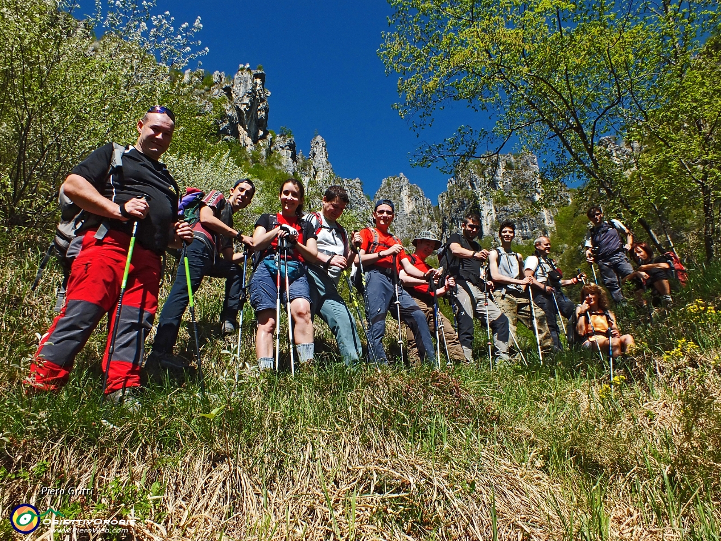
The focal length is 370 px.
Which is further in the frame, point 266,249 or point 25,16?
point 25,16

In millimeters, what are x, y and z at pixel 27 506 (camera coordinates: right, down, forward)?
(-1833, 1295, 2025)

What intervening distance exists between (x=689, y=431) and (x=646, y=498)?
2.39ft

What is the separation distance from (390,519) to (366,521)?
15 centimetres

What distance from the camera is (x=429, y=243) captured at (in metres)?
6.73

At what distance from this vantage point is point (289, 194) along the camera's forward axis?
4.70 metres

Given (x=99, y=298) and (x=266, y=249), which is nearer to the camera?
(x=99, y=298)

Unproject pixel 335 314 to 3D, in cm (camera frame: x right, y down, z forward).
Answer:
(-32, 55, 465)

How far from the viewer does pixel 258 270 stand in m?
4.49

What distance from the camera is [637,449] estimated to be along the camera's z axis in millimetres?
2843

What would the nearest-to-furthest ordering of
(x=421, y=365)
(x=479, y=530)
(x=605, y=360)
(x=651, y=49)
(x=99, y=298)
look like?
(x=479, y=530), (x=99, y=298), (x=421, y=365), (x=605, y=360), (x=651, y=49)

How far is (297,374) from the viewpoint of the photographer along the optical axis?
12.4 ft

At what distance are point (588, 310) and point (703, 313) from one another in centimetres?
151

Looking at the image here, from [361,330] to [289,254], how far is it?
9.19ft

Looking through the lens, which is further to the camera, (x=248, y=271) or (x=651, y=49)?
(x=651, y=49)

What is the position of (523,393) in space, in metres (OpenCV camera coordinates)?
(1.88, 1.42, 4.28)

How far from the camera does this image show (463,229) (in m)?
7.15

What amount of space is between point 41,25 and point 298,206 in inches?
230

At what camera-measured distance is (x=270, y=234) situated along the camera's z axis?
4.41m

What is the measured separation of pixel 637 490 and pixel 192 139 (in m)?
19.9

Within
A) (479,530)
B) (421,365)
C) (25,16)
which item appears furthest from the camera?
(25,16)

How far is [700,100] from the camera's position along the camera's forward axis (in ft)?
26.5

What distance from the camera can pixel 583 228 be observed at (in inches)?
2238
